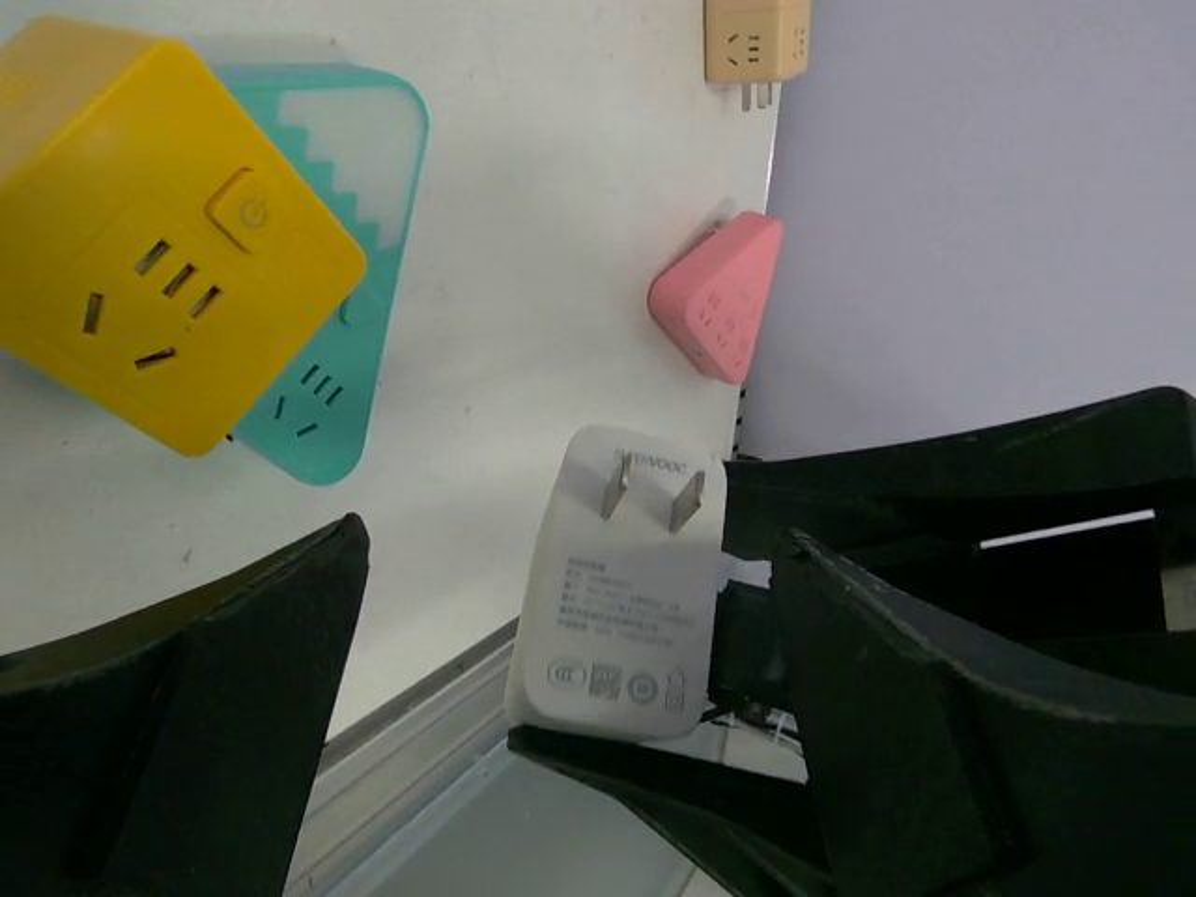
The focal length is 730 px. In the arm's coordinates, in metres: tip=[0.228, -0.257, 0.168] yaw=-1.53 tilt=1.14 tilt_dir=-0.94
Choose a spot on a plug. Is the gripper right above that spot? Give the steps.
Plug: at (617, 625)
Where the gripper would land: (566, 540)
Gap right in the image ≈ -0.019 m (measured parallel to the ground, though from here the point appears right of the landing spot)
Gap up in the image ≈ -0.002 m
Image right, in the arm's axes = (cos(yaw), sin(yaw)) = (cos(-1.53), sin(-1.53)) = (0.041, -0.999)
Image up, in the arm's axes = (-sin(yaw), cos(yaw)) = (0.999, 0.041)
Move = gap right × image right + gap up × image up = -0.019 × (0.041, -0.999) + (-0.002) × (0.999, 0.041) = (-0.003, 0.019) m
Goal = tip + move = (0.228, -0.257) + (-0.003, 0.019) = (0.225, -0.238) m
Length of the move = √((-0.003)² + 0.019²) = 0.019 m
Lined up (within 0.02 m)? 0.019 < 0.02, so yes
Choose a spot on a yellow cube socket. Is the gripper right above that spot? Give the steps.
Yellow cube socket: at (176, 262)
Where the gripper would land: (566, 540)
Gap right in the image ≈ -0.032 m
Gap up in the image ≈ 0.054 m
Image right, in the arm's axes = (cos(yaw), sin(yaw)) = (cos(-1.53), sin(-1.53)) = (0.041, -0.999)
Image up, in the arm's axes = (-sin(yaw), cos(yaw)) = (0.999, 0.041)
Move = gap right × image right + gap up × image up = -0.032 × (0.041, -0.999) + 0.054 × (0.999, 0.041) = (0.053, 0.034) m
Goal = tip + move = (0.228, -0.257) + (0.053, 0.034) = (0.281, -0.223) m
Length of the move = √(0.053² + 0.034²) = 0.063 m
Lined up (within 0.02 m)? 0.063 ≥ 0.02, so no
